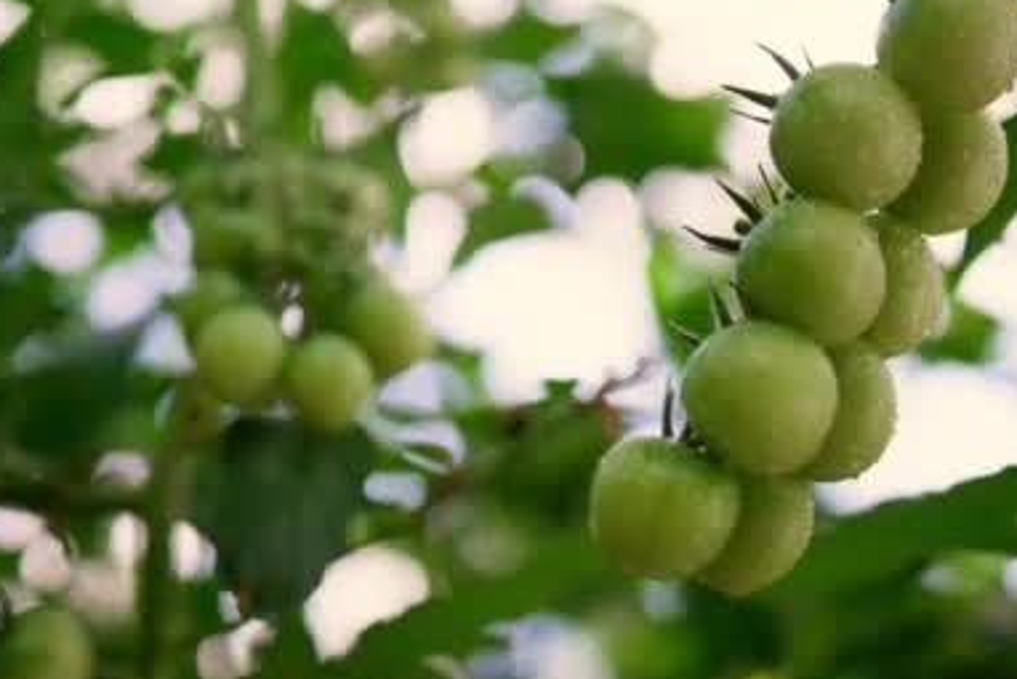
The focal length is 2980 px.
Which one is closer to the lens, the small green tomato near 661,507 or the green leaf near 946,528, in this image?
small green tomato
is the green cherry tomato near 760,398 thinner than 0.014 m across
nope
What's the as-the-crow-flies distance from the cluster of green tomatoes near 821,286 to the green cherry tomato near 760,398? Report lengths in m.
0.023
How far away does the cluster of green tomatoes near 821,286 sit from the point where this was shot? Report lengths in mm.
525
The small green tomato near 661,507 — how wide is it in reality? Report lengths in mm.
26
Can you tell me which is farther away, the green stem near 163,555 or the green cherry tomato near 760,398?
green stem
